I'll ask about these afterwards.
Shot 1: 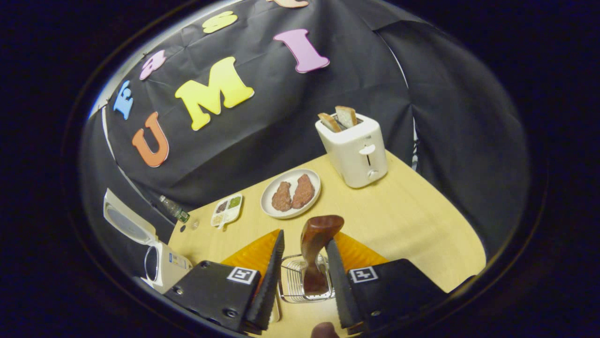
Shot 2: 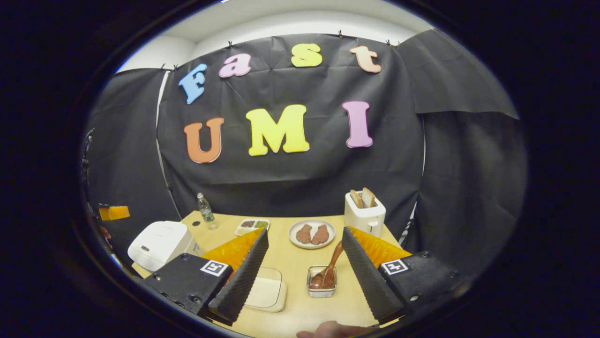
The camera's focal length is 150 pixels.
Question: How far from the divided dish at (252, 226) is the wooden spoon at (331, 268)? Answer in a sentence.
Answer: My estimate is 488 mm.

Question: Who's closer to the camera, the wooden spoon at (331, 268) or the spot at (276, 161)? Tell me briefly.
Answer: the wooden spoon at (331, 268)

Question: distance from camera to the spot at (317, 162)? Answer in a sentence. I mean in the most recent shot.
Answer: I'd estimate 836 mm.

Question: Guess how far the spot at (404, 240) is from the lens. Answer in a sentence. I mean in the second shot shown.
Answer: Its depth is about 901 mm.

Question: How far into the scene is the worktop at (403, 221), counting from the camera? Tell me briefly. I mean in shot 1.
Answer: 234 mm, roughly.

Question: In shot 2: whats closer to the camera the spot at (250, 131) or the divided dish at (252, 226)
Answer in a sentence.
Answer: The divided dish at (252, 226) is nearer.

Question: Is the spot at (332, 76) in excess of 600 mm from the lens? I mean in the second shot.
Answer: Yes.

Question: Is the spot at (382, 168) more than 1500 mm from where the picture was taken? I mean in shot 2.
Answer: No.

